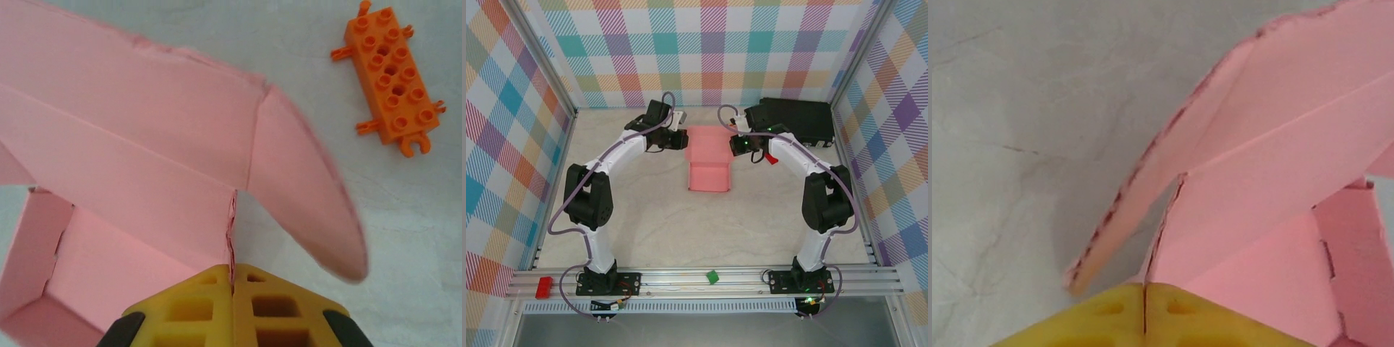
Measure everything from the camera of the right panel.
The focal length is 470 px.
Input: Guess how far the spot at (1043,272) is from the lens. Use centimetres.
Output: Maybe 22.6cm.
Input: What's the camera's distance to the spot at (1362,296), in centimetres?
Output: It's about 26.9cm away.
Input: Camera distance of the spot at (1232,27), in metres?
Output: Looks like 0.285m.
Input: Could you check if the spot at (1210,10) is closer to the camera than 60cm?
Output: Yes
